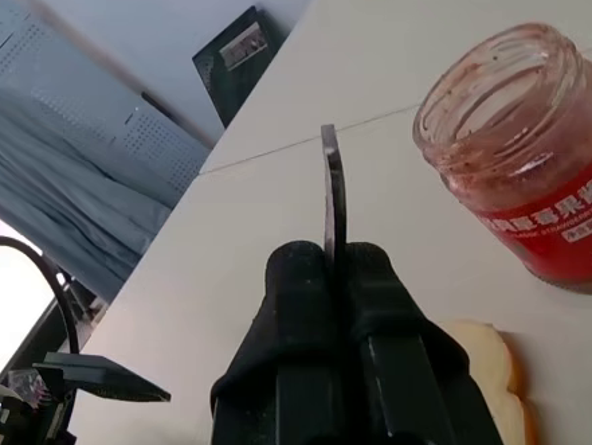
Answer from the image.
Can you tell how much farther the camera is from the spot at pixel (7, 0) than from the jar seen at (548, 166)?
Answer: Roughly 119.1 cm.
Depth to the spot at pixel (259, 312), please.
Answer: That's 7.7 cm.
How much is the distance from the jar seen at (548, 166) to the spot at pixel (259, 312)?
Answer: Approximately 11.6 cm.
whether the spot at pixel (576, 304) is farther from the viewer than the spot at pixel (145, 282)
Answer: No
